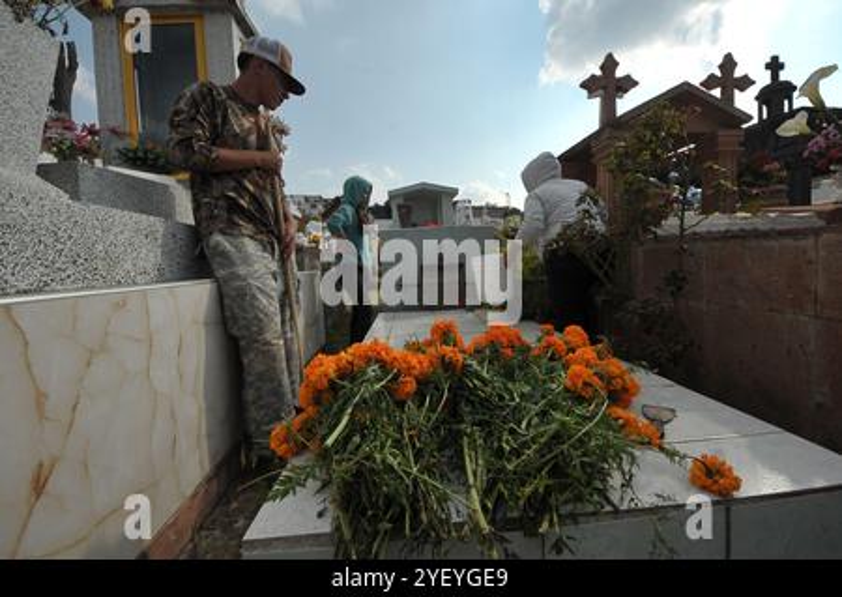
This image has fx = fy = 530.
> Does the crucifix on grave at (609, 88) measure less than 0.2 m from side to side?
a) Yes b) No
b
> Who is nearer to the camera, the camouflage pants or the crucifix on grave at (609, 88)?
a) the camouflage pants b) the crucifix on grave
a
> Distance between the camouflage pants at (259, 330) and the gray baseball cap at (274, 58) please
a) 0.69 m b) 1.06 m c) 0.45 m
b
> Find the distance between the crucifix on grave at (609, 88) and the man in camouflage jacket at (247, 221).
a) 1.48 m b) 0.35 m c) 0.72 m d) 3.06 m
d
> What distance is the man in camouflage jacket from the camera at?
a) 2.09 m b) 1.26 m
a
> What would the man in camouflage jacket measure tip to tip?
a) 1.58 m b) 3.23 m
a
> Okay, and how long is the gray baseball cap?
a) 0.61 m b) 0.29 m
b
